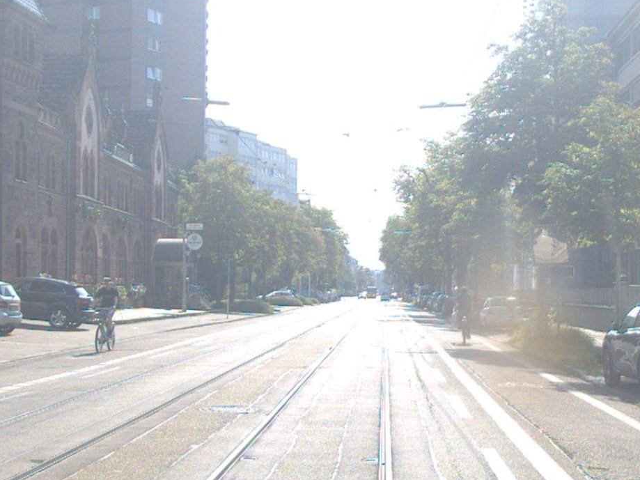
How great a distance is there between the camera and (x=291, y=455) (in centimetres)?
1062

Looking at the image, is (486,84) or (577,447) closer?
(577,447)

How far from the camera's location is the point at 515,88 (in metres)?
34.7

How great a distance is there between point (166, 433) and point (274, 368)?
33.9ft

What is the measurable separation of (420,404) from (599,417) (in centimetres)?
264

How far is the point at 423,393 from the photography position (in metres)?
17.4

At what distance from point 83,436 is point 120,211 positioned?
52922mm

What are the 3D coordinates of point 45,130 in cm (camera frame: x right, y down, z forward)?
(-1197, -454, 5027)

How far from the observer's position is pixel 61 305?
40318 mm

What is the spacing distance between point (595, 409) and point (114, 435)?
6.93 meters

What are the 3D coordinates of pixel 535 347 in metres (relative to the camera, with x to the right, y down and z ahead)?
(6.01, 2.86, 31.03)

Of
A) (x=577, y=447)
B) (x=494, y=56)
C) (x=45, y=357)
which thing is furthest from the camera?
(x=494, y=56)

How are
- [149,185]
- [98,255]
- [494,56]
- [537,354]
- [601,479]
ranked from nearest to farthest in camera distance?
[601,479] < [537,354] < [494,56] < [98,255] < [149,185]

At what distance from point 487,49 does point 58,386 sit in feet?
79.5

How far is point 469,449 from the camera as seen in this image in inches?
434

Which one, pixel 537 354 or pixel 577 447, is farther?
pixel 537 354

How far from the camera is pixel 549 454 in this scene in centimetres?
1082

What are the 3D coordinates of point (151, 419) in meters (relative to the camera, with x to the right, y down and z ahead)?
(-2.01, 2.04, 13.48)

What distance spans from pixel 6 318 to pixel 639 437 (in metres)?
25.5

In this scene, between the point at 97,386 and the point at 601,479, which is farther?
the point at 97,386

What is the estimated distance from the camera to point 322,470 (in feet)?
31.4

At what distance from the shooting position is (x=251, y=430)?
1245cm

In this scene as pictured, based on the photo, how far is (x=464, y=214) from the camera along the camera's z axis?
200ft
